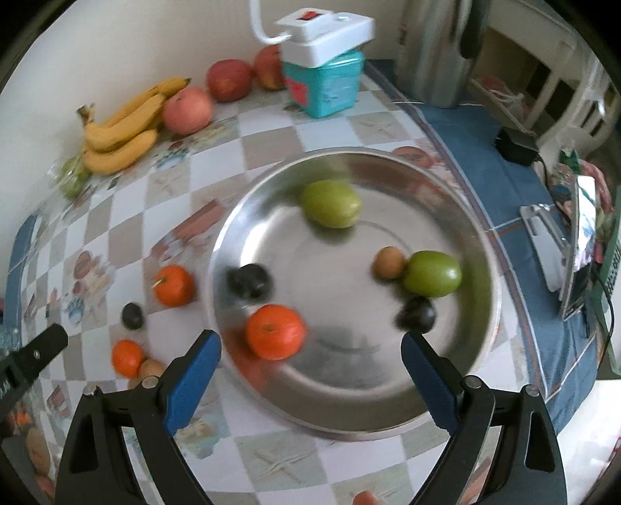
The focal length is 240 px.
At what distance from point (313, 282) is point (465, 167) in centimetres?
22.9

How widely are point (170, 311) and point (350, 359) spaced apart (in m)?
0.163

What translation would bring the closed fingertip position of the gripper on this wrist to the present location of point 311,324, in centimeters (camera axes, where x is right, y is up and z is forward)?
(0.1, -0.8, 5.2)

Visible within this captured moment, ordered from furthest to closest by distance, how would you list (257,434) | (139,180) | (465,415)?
(139,180), (257,434), (465,415)

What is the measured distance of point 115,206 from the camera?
9.20 inches

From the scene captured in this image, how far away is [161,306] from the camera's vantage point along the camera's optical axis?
192 millimetres

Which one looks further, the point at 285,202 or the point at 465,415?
the point at 285,202

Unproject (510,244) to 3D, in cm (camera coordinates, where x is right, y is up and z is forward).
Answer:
(22.0, 2.5, 19.0)

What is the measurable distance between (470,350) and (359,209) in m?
0.143

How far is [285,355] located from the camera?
154 millimetres

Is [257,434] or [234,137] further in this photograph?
[234,137]

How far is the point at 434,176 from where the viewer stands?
0.182 m

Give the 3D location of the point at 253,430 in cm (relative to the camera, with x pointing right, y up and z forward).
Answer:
(-4.5, -13.1, 15.5)

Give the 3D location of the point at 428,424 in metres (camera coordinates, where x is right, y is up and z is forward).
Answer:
(0.098, -0.130, 0.146)

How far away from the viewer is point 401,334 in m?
0.174

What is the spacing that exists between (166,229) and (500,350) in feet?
1.157

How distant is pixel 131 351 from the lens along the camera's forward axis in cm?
15.7

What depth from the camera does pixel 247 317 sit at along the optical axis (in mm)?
179

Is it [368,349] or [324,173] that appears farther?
[324,173]

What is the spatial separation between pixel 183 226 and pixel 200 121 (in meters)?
0.154

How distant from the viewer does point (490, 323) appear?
0.139 meters

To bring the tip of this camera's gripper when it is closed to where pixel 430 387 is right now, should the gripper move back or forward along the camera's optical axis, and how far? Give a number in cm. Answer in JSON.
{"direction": "back", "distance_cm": 5.4}

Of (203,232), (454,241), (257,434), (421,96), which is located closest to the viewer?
(257,434)

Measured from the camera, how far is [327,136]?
24.3 cm

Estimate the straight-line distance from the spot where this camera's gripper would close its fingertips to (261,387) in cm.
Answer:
5.8

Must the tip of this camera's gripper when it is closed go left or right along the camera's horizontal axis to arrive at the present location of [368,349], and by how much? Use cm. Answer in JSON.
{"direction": "right", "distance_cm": 4.4}

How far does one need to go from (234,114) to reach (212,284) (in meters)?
0.250
